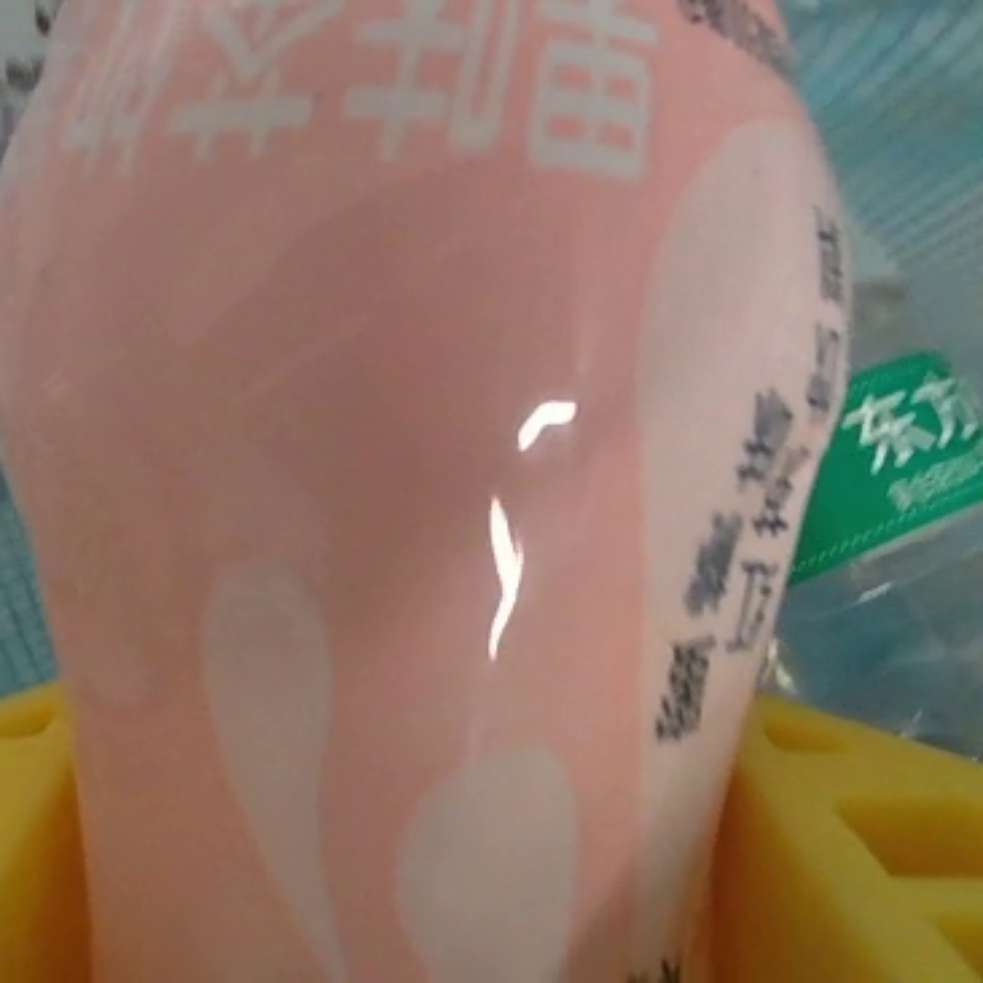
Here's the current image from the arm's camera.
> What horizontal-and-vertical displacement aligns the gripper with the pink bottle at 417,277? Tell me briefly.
Approximately 0.000 m right and 0.050 m up.
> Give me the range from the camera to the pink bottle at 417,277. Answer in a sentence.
I'd say 0.059 m.
